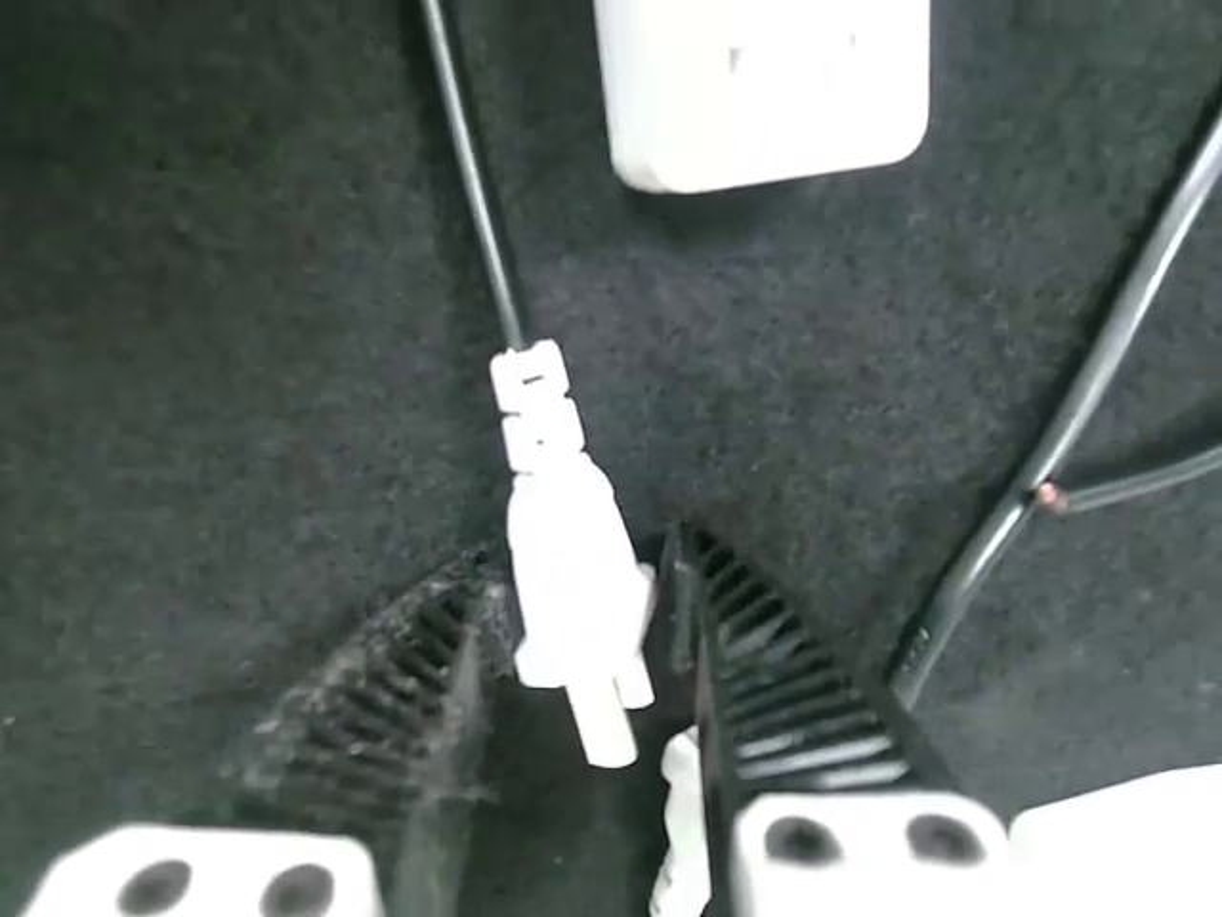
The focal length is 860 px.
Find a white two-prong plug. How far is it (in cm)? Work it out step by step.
Location: (568, 564)
Endpoints: (512, 559), (632, 549)
Apparent size = √((632 − 512)² + (559 − 549)²) = 120 px
True size ≈ 1.6 cm
Depth = focal length × true size ÷ apparent size = 860 × 1.6 ÷ 120 = 11.5 cm
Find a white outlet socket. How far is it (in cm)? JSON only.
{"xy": [764, 86], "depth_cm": 8.4}
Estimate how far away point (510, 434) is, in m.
0.110
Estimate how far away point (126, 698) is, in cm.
11.2
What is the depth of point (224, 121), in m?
0.093
